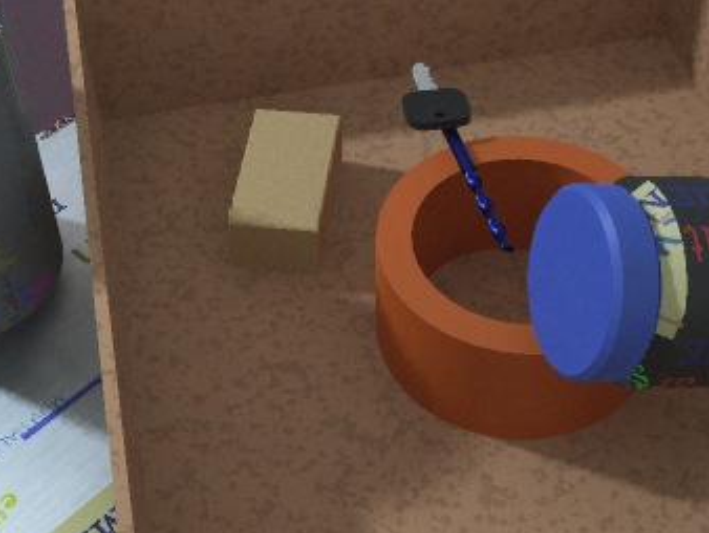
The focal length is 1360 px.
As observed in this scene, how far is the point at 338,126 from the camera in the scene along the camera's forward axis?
1.753 ft

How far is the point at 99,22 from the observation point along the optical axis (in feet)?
1.762

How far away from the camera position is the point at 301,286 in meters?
0.514

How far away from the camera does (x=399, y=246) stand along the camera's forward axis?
0.462m

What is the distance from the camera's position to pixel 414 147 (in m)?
0.562

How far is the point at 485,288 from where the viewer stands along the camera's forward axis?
51.2 cm

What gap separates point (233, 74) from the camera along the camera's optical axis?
57.2cm

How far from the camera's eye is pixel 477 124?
1.873 feet

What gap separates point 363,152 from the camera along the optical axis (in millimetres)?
561

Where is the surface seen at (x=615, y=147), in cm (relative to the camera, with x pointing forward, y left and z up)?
(56.1, -10.7, 4.9)
